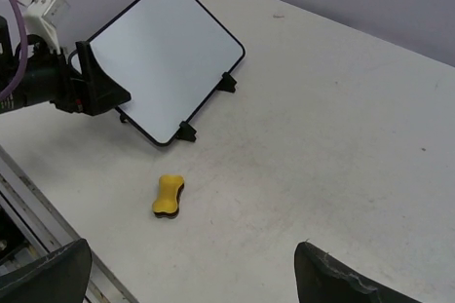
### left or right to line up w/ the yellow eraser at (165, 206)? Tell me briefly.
Left, no doubt.

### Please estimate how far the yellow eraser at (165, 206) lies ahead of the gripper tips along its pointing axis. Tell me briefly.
Roughly 28.5 cm.

